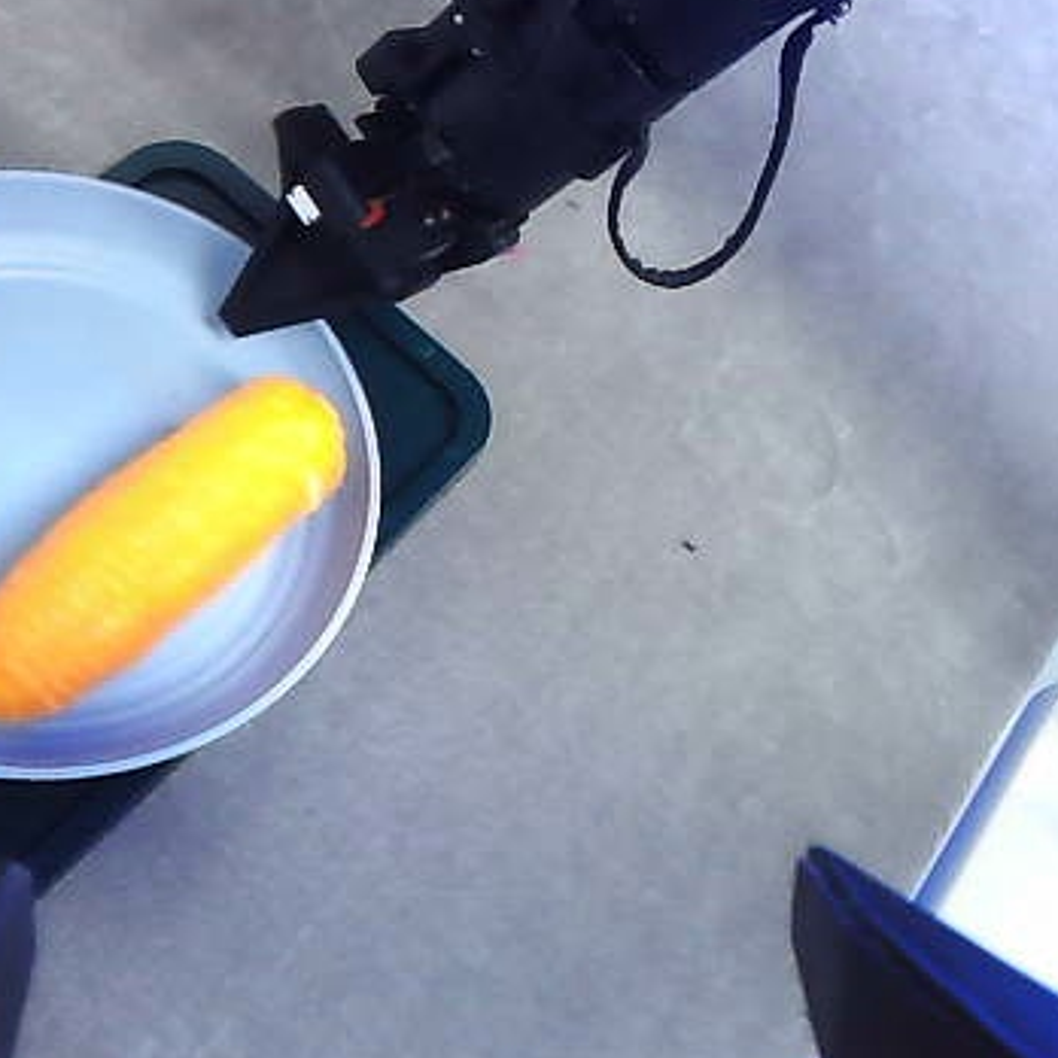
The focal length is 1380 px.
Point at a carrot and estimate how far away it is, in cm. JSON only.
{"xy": [168, 530], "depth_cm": 40.7}
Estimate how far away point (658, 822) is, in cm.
44.9
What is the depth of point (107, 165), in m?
0.501
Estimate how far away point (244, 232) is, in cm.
50.0
